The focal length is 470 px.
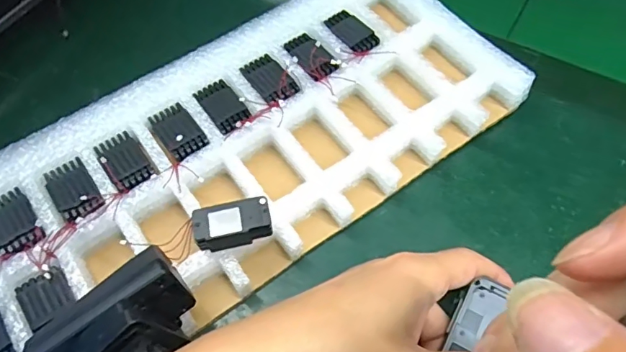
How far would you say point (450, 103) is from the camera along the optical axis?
0.987 ft

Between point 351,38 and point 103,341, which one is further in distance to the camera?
point 351,38

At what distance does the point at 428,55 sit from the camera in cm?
34.7

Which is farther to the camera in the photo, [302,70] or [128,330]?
[302,70]

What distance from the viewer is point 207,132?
0.955 feet

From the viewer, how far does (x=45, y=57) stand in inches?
14.59

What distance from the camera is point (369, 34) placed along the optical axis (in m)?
0.331

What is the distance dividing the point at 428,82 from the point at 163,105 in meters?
0.172

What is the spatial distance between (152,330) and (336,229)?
0.120 m

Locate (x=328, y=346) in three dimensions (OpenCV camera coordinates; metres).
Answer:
(0.006, 0.065, 0.180)

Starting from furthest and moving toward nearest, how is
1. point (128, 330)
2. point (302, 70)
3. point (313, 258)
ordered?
1. point (302, 70)
2. point (313, 258)
3. point (128, 330)

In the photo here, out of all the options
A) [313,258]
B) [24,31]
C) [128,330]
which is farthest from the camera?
[24,31]

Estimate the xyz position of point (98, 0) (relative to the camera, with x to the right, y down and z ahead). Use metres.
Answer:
(-0.179, -0.146, 0.394)

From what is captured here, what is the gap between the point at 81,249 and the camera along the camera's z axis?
0.850 feet

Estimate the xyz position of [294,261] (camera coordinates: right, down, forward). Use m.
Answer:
(-0.010, 0.049, 0.272)

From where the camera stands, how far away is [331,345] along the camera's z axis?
18.0 centimetres

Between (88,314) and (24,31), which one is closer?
(88,314)

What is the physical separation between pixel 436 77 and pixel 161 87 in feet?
0.582

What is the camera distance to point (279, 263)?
27.1 cm

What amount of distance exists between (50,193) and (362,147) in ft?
0.606

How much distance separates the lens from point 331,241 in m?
0.282

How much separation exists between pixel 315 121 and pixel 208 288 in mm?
130

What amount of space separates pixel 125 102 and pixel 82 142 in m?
0.037
